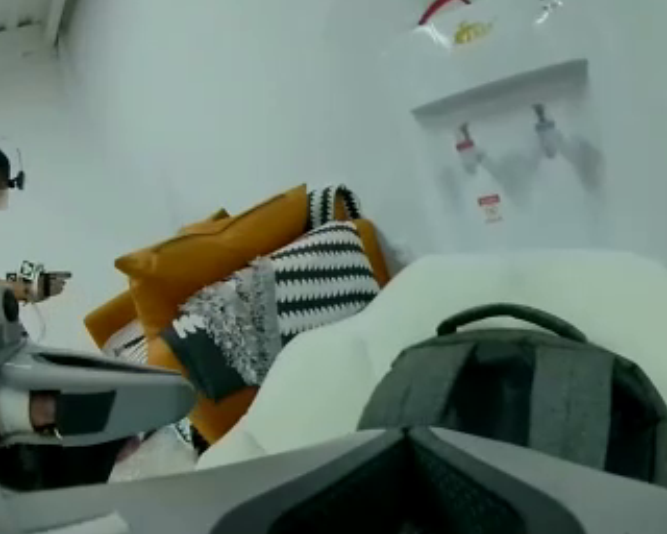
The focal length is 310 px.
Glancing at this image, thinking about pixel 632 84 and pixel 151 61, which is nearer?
pixel 632 84

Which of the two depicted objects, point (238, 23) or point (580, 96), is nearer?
point (580, 96)

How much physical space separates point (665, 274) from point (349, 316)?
634 millimetres

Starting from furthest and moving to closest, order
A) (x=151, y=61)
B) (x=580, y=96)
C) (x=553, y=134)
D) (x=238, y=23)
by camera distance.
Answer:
(x=151, y=61) > (x=238, y=23) > (x=553, y=134) > (x=580, y=96)

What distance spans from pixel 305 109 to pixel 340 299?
1.926 feet

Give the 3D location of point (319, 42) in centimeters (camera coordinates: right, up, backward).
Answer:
(-6.4, 62.3, -79.5)

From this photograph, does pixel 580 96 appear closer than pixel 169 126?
Yes

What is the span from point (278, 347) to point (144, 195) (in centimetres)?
178.8

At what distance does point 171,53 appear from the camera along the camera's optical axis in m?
1.23

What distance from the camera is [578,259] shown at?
28.8 centimetres

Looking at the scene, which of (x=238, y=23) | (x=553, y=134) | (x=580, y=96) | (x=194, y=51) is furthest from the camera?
(x=194, y=51)

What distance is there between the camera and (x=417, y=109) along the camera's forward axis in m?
0.42

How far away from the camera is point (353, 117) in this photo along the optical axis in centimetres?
83.4

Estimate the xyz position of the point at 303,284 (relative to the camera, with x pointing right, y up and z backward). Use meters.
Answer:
(-0.067, -0.039, -0.705)

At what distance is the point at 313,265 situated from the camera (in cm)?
73.8

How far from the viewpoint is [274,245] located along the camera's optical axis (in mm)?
799

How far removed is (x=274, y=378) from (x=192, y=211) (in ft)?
4.37

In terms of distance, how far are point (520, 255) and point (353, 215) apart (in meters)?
0.68

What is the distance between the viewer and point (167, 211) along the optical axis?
1.79 meters

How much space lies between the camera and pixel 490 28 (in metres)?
0.30

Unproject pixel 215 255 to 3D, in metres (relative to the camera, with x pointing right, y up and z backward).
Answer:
(-0.252, 0.025, -0.682)

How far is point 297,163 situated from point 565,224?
0.85m

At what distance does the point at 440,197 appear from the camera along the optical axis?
0.47m
